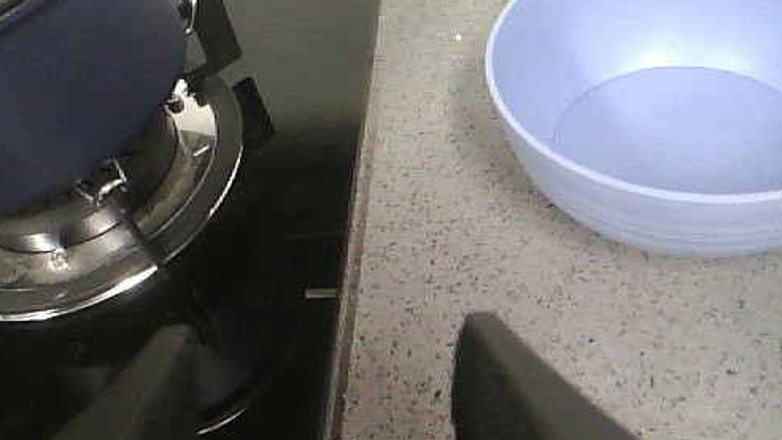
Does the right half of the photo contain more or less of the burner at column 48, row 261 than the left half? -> less
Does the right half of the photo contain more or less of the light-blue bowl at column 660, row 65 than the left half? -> more
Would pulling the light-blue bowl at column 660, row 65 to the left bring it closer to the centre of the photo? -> yes
